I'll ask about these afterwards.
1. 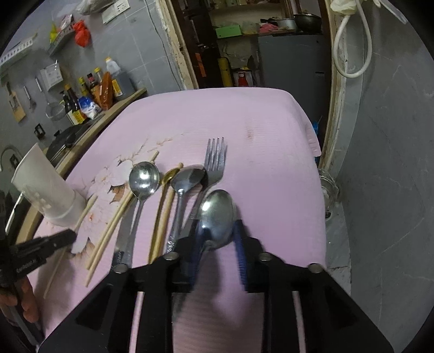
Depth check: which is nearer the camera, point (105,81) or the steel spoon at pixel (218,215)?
The steel spoon at pixel (218,215) sits closer.
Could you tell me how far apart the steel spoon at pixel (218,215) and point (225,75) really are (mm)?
Estimated: 1702 mm.
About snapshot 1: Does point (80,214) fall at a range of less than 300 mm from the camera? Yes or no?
Yes
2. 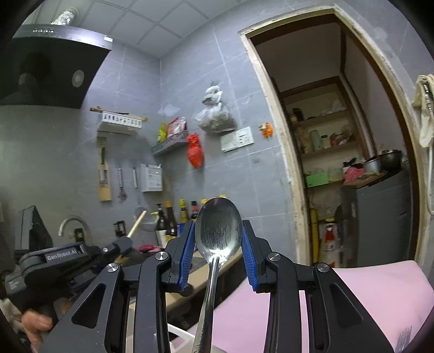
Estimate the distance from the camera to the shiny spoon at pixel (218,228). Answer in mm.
119 mm from the camera.
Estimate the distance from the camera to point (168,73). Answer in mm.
About 1135 mm.
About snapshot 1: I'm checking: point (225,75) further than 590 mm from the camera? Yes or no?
Yes
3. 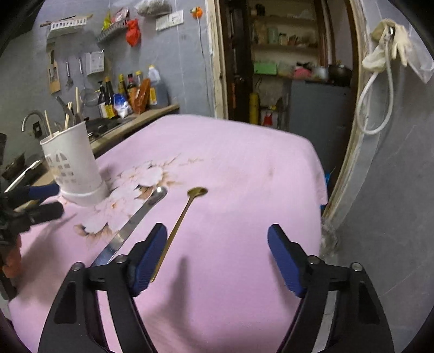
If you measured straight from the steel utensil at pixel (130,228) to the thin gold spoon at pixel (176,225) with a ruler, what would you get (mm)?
About 63 mm.
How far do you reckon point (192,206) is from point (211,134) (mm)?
They're about 220 mm apart.
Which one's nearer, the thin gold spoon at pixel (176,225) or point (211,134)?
The nearer one is the thin gold spoon at pixel (176,225).
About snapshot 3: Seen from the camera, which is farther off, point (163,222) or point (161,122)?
Point (161,122) is deeper.
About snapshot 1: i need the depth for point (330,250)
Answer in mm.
654 mm, roughly.
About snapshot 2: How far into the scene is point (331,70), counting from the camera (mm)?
Approximately 1315 mm.
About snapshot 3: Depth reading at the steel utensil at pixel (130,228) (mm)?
Depth: 186 mm.
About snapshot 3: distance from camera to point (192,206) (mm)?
208 mm from the camera.
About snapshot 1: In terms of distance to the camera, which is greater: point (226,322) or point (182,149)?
I'd go with point (182,149).
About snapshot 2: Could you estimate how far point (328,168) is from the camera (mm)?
It's 1624 mm away.
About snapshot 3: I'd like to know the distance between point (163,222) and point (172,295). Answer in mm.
Approximately 94 mm.
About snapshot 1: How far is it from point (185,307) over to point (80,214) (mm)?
I'd say 216 mm.
